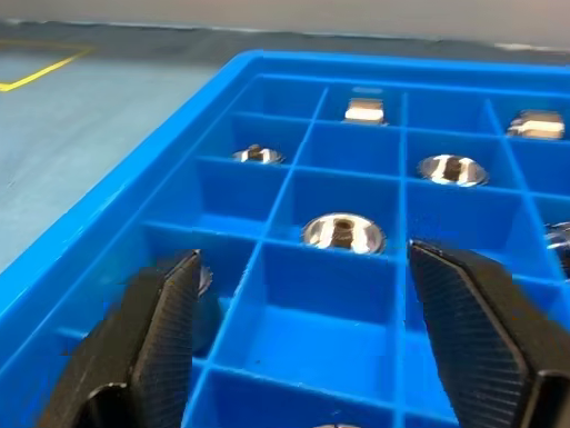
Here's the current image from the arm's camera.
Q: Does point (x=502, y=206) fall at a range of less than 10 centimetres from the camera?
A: Nope.
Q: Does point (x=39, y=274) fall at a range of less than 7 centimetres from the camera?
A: Nope.
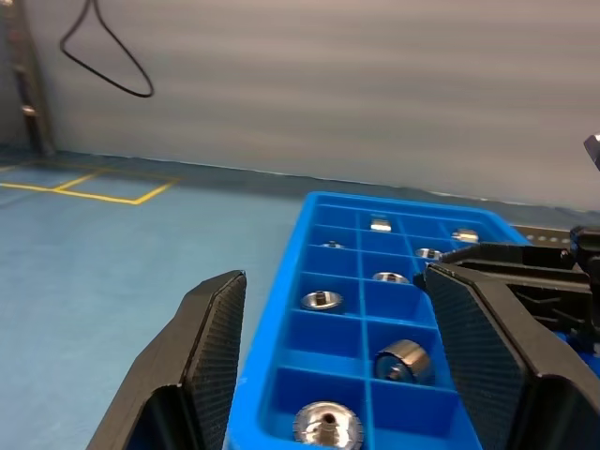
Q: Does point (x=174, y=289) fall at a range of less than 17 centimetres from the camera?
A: Nope.
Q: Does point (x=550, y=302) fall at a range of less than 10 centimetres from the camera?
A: Nope.
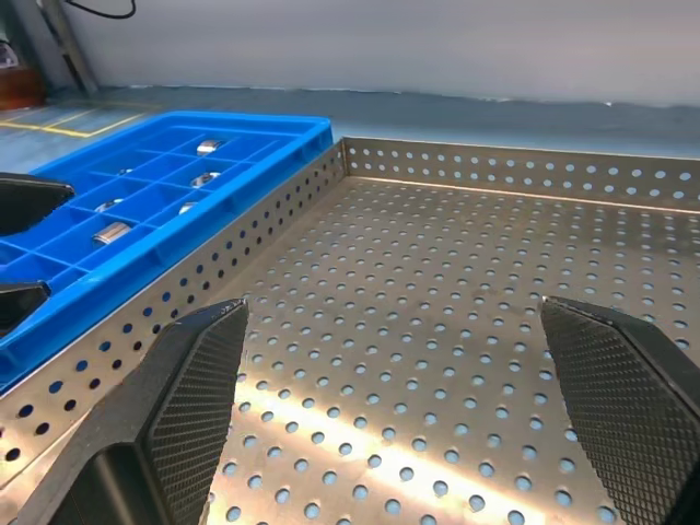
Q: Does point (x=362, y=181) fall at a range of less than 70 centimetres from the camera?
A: Yep.
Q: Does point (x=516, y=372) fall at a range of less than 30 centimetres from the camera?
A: Yep.
